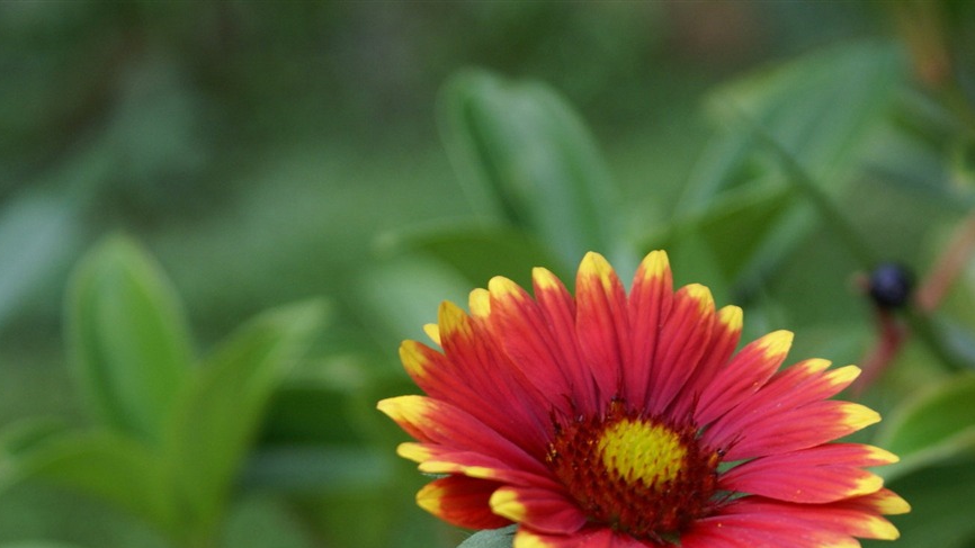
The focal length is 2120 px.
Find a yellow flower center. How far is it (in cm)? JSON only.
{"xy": [635, 472], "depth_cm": 29.7}
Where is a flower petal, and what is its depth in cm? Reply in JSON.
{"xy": [810, 474], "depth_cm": 28.1}
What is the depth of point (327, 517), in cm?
49.5
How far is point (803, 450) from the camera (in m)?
0.286
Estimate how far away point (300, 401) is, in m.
0.473
